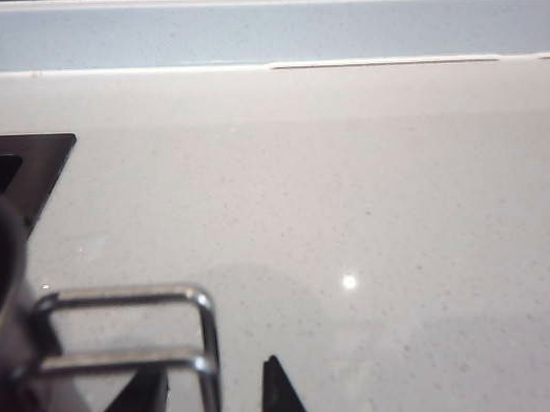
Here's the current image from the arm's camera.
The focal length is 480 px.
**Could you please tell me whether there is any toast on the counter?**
No, there is no toast on the counter.

**how far is it the white speckled counter @ (361,223) to the spot at pixel (369,354)
(in cm)**
7.6

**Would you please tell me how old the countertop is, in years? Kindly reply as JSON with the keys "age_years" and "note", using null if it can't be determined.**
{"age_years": null, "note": "The countertop's age can't be told from the photo."}

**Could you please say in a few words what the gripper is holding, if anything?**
Nothing visibly gripped; jaws look open.

